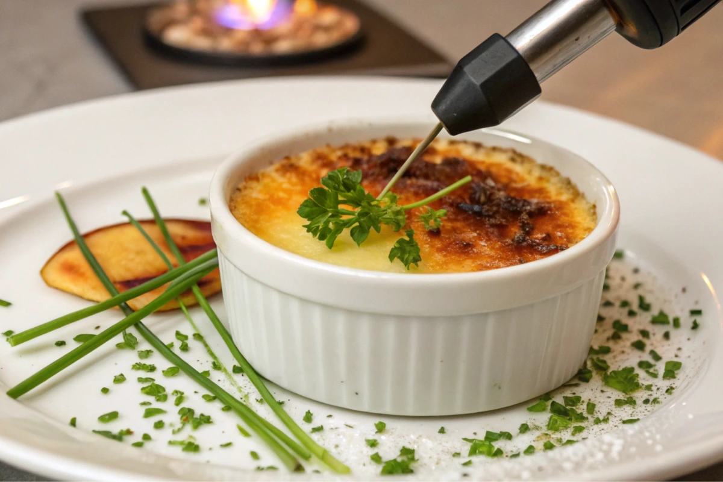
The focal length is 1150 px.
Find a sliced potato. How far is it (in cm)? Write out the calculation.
Location: (130, 261)
Edges: (40, 272), (214, 246)
Apparent size = √((214 − 40)² + (272 − 246)²) = 176 px
Actual size ≈ 4.7 cm
Depth = focal length × actual size ÷ apparent size = 1150 × 4.7 ÷ 176 = 30.7 cm
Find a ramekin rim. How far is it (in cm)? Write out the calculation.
Location: (402, 278)
Edges: (209, 194), (614, 231)
Apparent size = √((614 − 209)² + (231 − 194)²) = 407 px
Actual size ≈ 9.1 cm
Depth = focal length × actual size ÷ apparent size = 1150 × 9.1 ÷ 407 = 25.7 cm
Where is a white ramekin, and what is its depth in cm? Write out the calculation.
Location: (409, 309)
Edges: (224, 286), (594, 315)
Apparent size = √((594 − 224)² + (315 − 286)²) = 371 px
Actual size ≈ 8.1 cm
Depth = focal length × actual size ÷ apparent size = 1150 × 8.1 ÷ 371 = 25.1 cm
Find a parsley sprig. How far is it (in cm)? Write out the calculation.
Location: (366, 213)
Edges: (300, 205), (441, 225)
Apparent size = √((441 − 300)² + (225 − 205)²) = 142 px
Actual size ≈ 3.2 cm
Depth = focal length × actual size ÷ apparent size = 1150 × 3.2 ÷ 142 = 25.9 cm
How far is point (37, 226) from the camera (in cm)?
32.4
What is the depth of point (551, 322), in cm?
25.2
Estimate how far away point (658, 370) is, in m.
0.271
